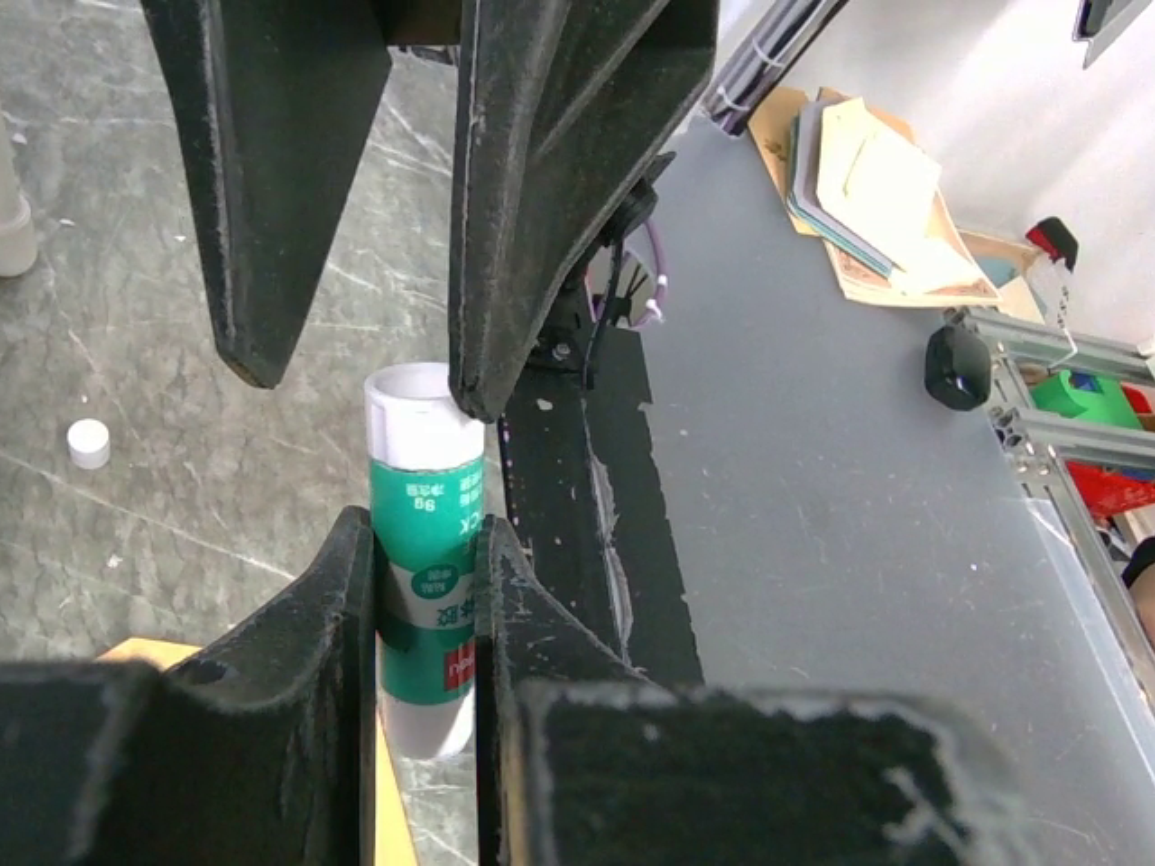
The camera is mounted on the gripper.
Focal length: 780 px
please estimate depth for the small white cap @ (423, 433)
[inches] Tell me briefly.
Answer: In this image, the depth of the small white cap @ (423, 433) is roughly 4.7 in.
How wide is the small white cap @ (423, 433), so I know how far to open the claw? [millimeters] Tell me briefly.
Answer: A grasp on the small white cap @ (423, 433) requires a jaw opening of about 16 mm.
